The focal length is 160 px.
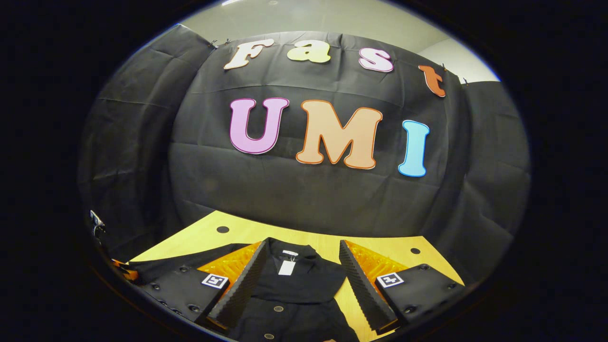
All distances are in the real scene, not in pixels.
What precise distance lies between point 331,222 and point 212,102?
91.4 cm

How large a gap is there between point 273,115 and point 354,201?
55.7 cm

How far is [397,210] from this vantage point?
65.2 centimetres

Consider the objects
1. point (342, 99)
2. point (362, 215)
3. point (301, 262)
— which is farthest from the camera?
point (362, 215)

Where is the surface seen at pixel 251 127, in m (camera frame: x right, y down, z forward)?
(-0.222, -0.299, 0.638)

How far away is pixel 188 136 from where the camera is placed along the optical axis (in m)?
0.66

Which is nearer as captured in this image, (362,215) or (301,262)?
(301,262)

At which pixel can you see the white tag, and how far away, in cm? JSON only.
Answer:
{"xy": [286, 267], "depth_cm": 40.8}

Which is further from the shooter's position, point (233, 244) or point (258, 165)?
point (258, 165)

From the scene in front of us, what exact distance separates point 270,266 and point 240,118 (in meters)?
0.69

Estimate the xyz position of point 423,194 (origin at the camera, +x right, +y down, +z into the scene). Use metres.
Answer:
(0.626, 0.049, 0.614)

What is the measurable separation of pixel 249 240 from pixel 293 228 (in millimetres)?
261

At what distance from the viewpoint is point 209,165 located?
0.69 meters

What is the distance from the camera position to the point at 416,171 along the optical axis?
0.59m

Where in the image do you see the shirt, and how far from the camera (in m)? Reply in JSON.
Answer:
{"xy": [294, 289], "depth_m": 0.319}

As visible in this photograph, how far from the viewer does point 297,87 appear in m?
0.57

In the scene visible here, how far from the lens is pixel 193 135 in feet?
2.16

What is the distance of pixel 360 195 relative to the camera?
65.8cm

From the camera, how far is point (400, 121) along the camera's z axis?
0.56 m
